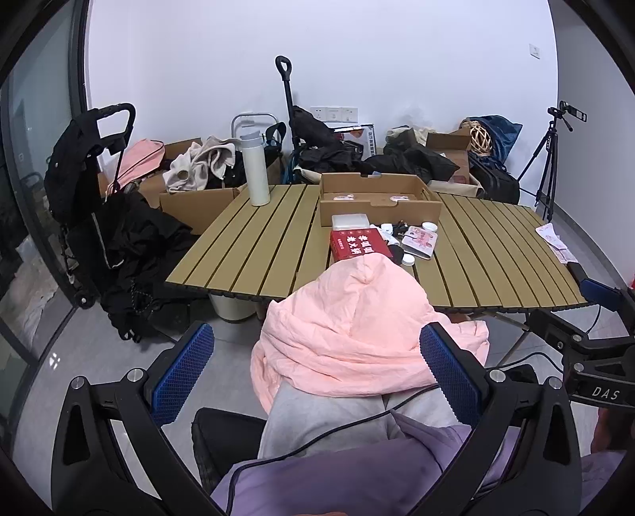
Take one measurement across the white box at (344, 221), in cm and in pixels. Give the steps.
Real size ≈ 8.3 cm
Edges: (332, 222), (368, 220)
Apparent size = √((368 - 332)² + (222 - 220)²) = 36 px
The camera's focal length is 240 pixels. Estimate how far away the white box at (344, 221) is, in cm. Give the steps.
Distance from the camera = focal length · real size / apparent size = 240 · 8.3 / 36 = 55.3 cm
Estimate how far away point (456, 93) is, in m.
0.910
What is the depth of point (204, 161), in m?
0.836
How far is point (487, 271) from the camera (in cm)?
43.3
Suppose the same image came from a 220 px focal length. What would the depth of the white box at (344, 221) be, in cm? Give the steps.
Distance from the camera = focal length · real size / apparent size = 220 · 8.3 / 36 = 50.7 cm
